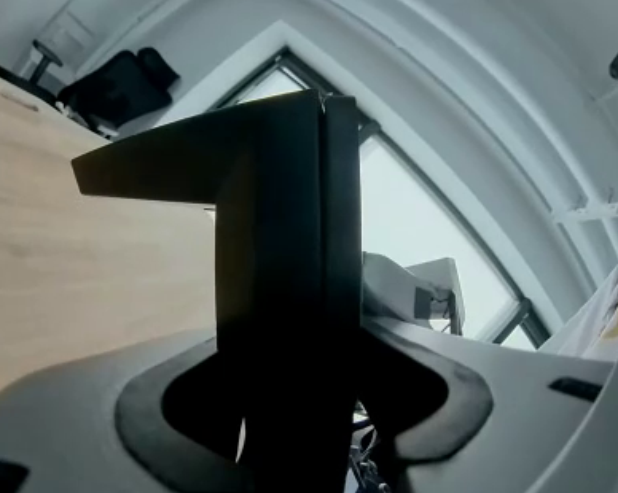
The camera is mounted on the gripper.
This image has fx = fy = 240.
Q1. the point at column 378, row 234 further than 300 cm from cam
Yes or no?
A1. no

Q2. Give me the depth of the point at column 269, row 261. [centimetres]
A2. It's 7 cm away.

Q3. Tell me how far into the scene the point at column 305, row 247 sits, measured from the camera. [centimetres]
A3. I'd estimate 7 cm.

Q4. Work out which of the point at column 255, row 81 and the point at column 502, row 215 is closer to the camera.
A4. The point at column 502, row 215, it seems.

